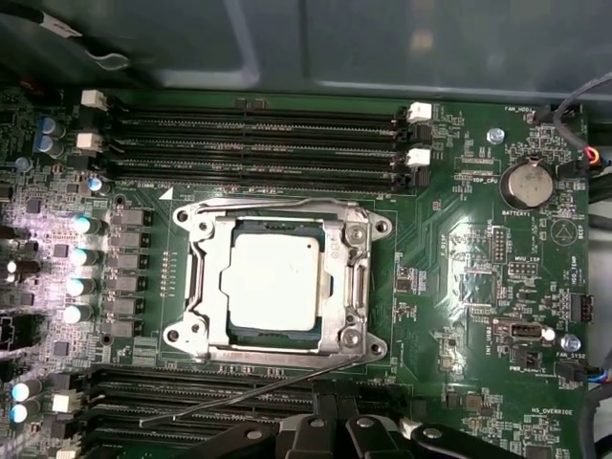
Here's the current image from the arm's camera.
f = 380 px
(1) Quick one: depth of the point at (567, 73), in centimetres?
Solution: 15.6 centimetres
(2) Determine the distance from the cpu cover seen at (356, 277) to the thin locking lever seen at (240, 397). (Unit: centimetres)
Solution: 7.5 centimetres
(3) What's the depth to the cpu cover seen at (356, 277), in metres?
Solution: 0.169 metres
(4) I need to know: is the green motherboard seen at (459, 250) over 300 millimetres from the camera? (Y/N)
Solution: N
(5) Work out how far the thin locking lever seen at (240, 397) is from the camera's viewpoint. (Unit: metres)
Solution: 0.170 metres
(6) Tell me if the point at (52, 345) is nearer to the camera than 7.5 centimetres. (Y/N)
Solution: N
